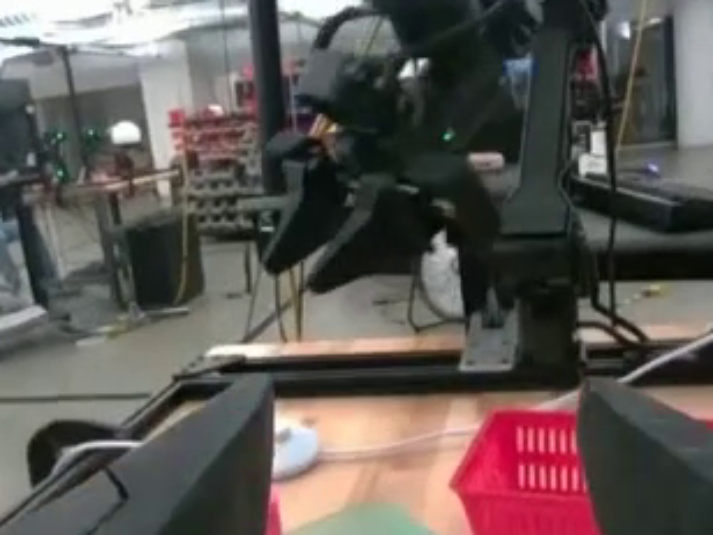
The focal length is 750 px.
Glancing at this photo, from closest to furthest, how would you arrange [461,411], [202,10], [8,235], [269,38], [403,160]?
[403,160] → [461,411] → [269,38] → [8,235] → [202,10]

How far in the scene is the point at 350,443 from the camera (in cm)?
62.4

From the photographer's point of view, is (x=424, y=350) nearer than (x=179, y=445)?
No

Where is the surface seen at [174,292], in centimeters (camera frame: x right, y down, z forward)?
(-107.1, 15.1, 443.4)

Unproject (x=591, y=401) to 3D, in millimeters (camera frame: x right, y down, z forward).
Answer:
(32, 18, 101)

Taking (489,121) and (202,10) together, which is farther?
(202,10)

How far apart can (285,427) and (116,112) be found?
15.428 feet

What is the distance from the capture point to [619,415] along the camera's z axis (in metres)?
0.09

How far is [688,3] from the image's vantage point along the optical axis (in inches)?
169.69

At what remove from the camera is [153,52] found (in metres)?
4.98

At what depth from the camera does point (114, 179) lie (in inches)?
183.02

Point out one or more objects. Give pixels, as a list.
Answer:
- red basket (528, 487)

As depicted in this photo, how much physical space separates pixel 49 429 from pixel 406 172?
0.40m

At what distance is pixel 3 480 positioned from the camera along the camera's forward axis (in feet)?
8.19

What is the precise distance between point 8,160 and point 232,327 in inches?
56.85

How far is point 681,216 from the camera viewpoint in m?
1.02

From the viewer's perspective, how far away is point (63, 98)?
4.88 meters

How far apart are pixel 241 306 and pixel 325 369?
3.63m
